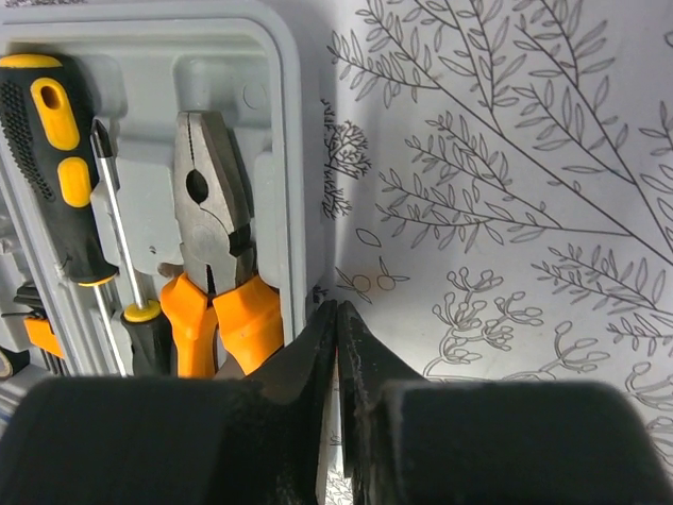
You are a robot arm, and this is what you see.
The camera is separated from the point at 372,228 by 13.3 centimeters.
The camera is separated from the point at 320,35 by 11.5 centimeters.
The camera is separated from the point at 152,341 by 16.5 centimeters.
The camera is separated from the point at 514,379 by 13.6 centimeters.
